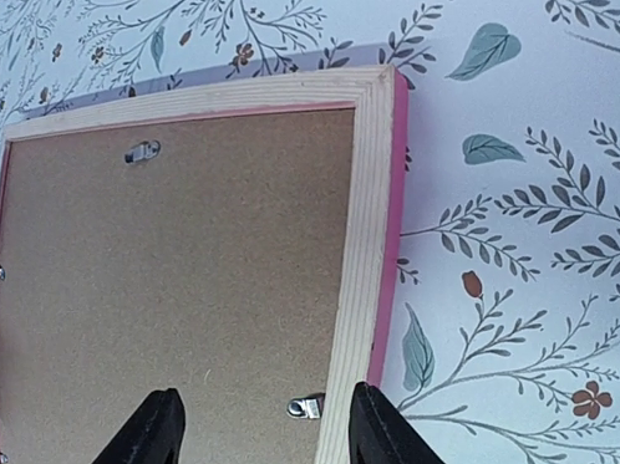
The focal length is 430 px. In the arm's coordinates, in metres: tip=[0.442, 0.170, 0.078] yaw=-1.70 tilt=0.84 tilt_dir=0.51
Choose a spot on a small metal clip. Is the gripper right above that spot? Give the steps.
Small metal clip: pixel (306, 408)
Spot straight below the gripper: (351, 362)
Error right in the picture ≈ -0.019 m
Error up in the picture ≈ -0.021 m
Picture right, in the arm's axes = (cos(yaw), sin(yaw)) = (cos(-1.70), sin(-1.70)) = (-0.129, -0.992)
Picture up, in the arm's axes = (-sin(yaw), cos(yaw)) = (0.992, -0.129)
Move = error right · picture right + error up · picture up = -0.019 · (-0.129, -0.992) + (-0.021) · (0.992, -0.129) = (-0.018, 0.022) m
Goal = tip + move = (0.442, 0.170) + (-0.018, 0.022) = (0.424, 0.192) m
Length of the move = √((-0.018)² + 0.022²) = 0.028 m
Lined up (within 0.02 m)? 0.028 ≥ 0.02, so no
